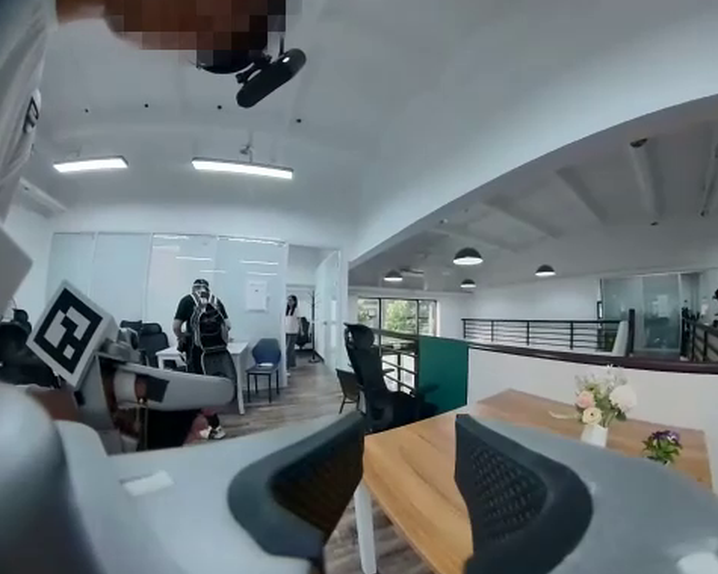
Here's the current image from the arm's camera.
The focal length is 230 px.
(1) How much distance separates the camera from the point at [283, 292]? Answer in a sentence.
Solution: It's about 3.72 m away.
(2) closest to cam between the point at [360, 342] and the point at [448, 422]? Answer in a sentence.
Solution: The nearer one is the point at [448, 422].
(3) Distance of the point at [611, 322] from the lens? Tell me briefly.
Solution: 3.04 m or so.
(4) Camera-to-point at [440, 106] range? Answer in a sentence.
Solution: The depth is 1.90 m.
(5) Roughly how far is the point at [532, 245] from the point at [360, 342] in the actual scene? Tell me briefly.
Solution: Around 5.92 m, point to point.
